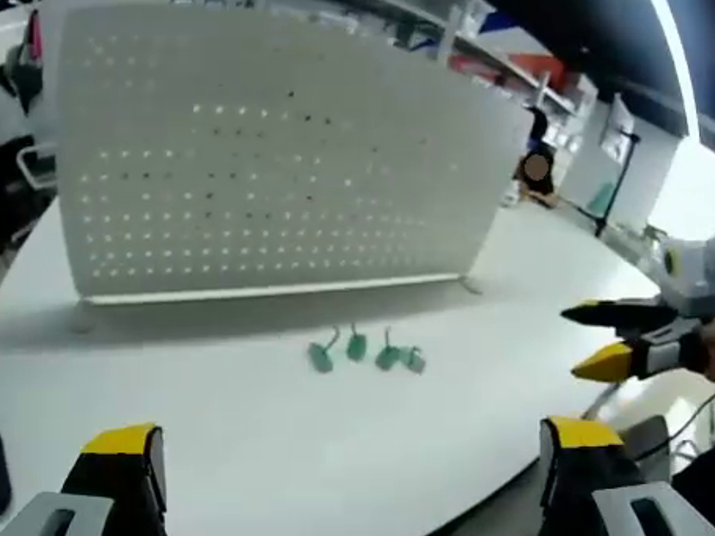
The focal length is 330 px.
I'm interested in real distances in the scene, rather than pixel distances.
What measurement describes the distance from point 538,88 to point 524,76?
0.943 feet

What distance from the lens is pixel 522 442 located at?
13.99 inches

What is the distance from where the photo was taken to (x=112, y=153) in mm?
273

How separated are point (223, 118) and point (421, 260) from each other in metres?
0.416

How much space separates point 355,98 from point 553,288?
28.97 inches

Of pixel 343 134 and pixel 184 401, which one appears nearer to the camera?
pixel 184 401

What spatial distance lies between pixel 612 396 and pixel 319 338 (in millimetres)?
553

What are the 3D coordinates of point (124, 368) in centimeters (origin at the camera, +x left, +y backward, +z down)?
(26.3, -30.0, 11.4)

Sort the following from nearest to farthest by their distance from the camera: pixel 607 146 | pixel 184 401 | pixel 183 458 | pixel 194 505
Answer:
1. pixel 194 505
2. pixel 183 458
3. pixel 184 401
4. pixel 607 146

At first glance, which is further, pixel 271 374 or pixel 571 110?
pixel 571 110

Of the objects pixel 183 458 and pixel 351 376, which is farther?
pixel 351 376

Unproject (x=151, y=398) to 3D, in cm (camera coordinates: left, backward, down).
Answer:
(21.6, -28.4, 13.7)

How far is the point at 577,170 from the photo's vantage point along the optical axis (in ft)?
13.419

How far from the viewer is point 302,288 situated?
1.681 ft

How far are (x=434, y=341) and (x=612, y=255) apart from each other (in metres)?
1.587

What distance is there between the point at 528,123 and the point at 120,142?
64.4 cm

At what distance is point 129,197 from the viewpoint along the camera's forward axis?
31.1 centimetres

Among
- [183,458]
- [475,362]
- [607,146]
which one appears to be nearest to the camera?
[183,458]

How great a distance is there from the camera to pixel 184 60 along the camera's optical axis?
258 mm

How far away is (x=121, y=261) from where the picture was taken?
1.137ft

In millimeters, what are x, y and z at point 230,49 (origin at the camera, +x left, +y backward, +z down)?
(130, -274, -227)

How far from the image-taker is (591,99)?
360.7cm

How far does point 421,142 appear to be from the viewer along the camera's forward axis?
1.482 ft
